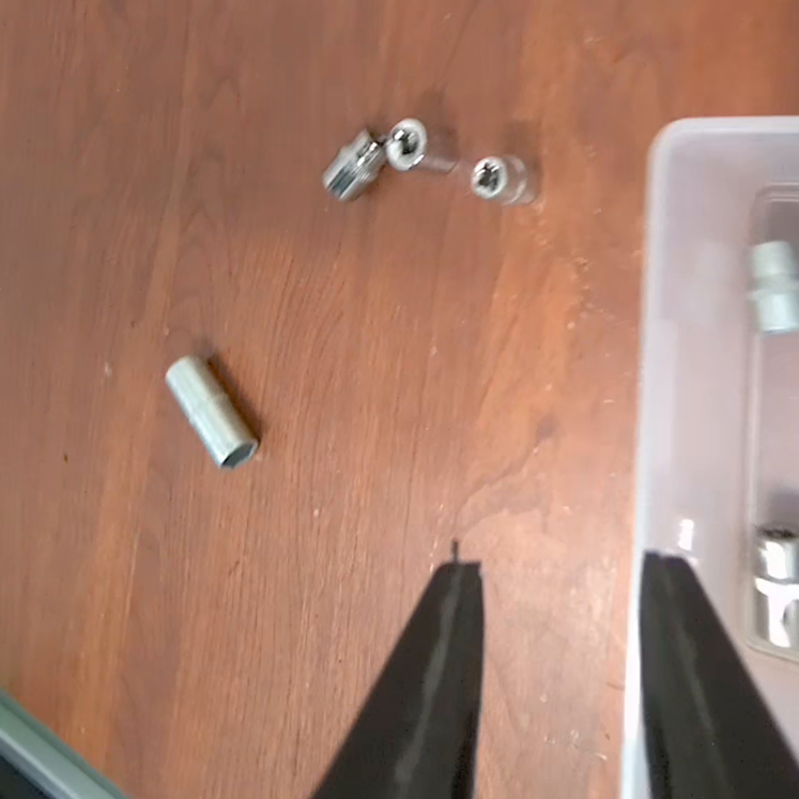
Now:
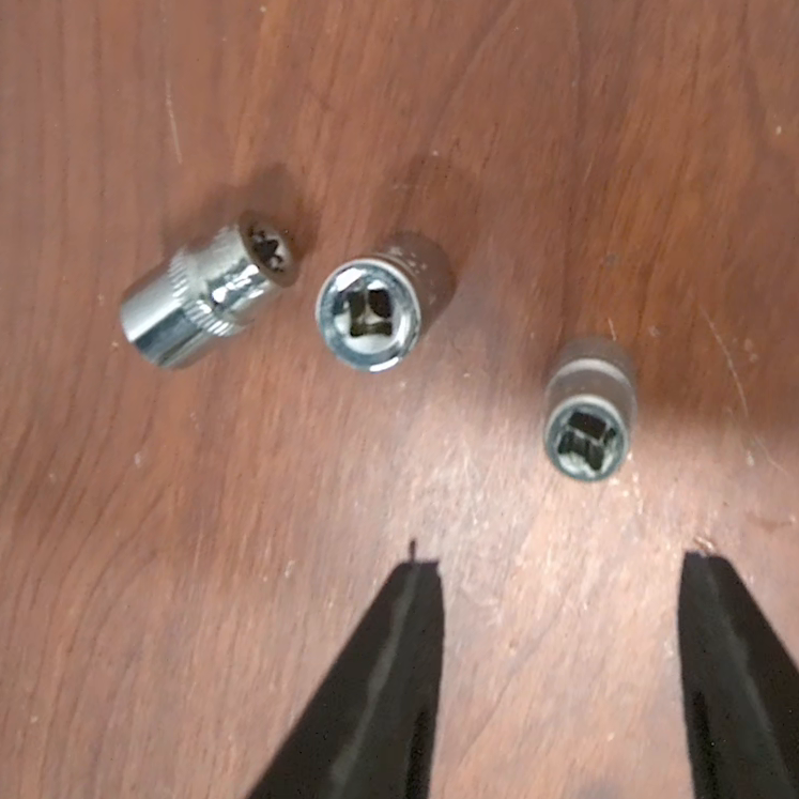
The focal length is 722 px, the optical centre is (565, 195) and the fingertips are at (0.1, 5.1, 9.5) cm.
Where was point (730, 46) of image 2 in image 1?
[565, 6]
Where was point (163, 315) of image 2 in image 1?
[337, 172]
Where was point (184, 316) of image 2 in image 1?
[345, 172]
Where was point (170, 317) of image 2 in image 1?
[340, 173]
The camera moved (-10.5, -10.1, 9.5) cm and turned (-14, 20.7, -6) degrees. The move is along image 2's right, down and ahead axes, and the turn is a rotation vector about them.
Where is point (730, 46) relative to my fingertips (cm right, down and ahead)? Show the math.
Same point in image 1: (565, 6)
Lens distortion: small
Corrected for the turn = (565, 6) rotated by (14, -20.7, 6) degrees = (311, -236)
Parallax in x = 311 − 730 = -419 px
Pixels from centre = 311 − 565 = -254 px
Depth = (focal length × move right − pixels from centre × move ahead) ÷ parallax = (722 × (-10.5) − (-254) × 9.5) ÷ (-419) = (-7581 − (-2413)) ÷ (-419) = -5168 ÷ (-419) = 12.3 cm
Right of the camera = (x − centre x) × depth ÷ focal length = (730 − 565) × 12.3 ÷ 722 = 2.8 cm
Down from the camera = (y − centre y) × depth ÷ focal length = (46 − 195) × 12.3 ÷ 722 = -2.5 cm
From the fingertips = (right, down, depth) − fingertips = (2.8, -2.5, 12.3) − (0.1, 5.1, 9.5) = (2.7, -7.6, 2.8) cm
Would closing now pinch that exact spot? no
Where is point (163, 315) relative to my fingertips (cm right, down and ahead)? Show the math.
Same point in image 1: (337, 172)
Lens distortion: small
Corrected for the turn = (337, 172) rotated by (14, -20.7, 6) degrees = (-10, -84)
Parallax in y = -84 − 315 = -399 px
Pixels from centre = -84 − 195 = -279 px
Depth = (focal length × move down − pixels from centre × move ahead) ÷ parallax = (722 × (-10.1) − (-279) × 9.5) ÷ (-399) = (-7292.2 − (-2650.5)) ÷ (-399) = -4641.7 ÷ (-399) = 11.6 cm
Right of the camera = (x − centre x) × depth ÷ focal length = (163 − 565) × 11.6 ÷ 722 = -6.5 cm
Down from the camera = (y − centre y) × depth ÷ focal length = (315 − 195) × 11.6 ÷ 722 = 1.9 cm
From the fingertips = (right, down, depth) − fingertips = (-6.5, 1.9, 11.6) − (0.1, 5.1, 9.5) = (-6.6, -3.2, 2.1) cm
Would closing now pinch that exact spot? no
